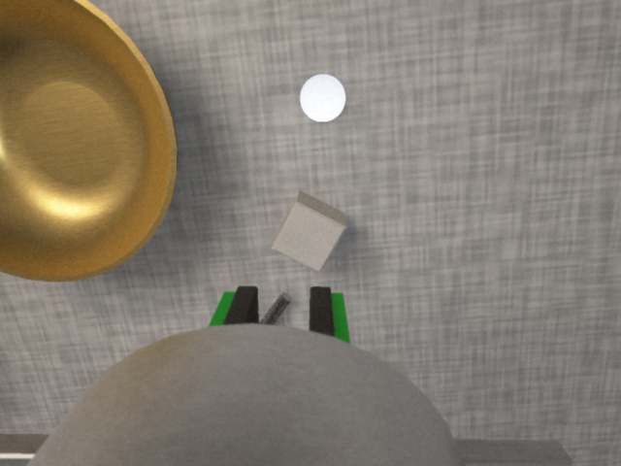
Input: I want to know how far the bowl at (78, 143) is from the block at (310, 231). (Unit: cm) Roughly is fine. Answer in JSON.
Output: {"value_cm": 14}
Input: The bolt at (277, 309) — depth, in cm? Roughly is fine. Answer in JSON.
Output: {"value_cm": 26}
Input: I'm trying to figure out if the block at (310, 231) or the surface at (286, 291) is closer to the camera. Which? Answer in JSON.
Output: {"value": "block at (310, 231)"}
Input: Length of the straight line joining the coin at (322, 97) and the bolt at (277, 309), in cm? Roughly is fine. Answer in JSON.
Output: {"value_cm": 13}
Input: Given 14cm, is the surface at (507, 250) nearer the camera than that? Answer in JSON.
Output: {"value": false}
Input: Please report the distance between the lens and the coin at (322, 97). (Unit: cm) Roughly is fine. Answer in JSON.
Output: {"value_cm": 23}
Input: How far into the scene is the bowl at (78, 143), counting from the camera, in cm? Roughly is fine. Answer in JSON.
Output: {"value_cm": 24}
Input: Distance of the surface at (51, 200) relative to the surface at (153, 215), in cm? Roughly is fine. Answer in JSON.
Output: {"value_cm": 7}
